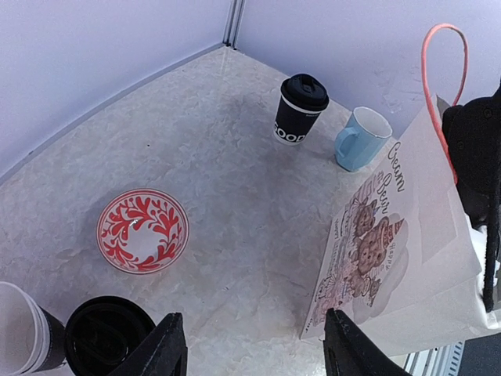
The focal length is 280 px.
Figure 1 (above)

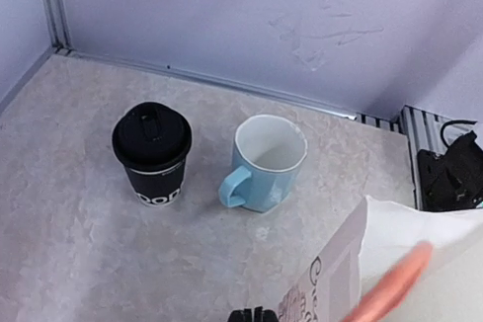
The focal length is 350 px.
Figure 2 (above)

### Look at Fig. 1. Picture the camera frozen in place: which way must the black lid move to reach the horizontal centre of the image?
right

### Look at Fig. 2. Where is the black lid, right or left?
left

